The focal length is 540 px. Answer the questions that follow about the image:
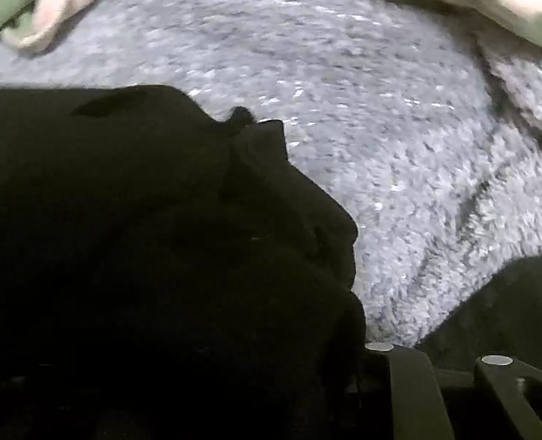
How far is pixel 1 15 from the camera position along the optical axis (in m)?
0.146

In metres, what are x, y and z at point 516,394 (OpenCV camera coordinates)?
(0.037, 0.027, 0.074)

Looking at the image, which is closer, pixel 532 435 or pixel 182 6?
pixel 532 435

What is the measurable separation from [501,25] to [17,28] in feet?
0.496

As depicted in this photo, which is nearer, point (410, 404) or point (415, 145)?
point (410, 404)

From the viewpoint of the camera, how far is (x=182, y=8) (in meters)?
0.148

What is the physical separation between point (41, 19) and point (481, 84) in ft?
0.452

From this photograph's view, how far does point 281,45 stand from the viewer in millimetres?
152

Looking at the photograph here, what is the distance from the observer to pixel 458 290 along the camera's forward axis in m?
0.161

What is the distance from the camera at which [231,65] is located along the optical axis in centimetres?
15.2

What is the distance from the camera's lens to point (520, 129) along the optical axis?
0.168m

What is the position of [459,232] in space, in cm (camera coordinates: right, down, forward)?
(6.0, 0.4, 16.8)

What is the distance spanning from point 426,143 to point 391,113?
0.015 meters

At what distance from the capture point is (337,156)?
16.1 cm

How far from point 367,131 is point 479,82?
42mm

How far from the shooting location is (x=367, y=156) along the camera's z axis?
0.162 m

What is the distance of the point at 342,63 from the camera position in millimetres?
156

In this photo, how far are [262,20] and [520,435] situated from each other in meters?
0.127

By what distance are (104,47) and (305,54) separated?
0.193 feet

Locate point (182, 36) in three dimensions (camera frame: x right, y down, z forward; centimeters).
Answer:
(-2.5, -5.2, 14.9)

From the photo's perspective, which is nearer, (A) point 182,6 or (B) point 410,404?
(B) point 410,404
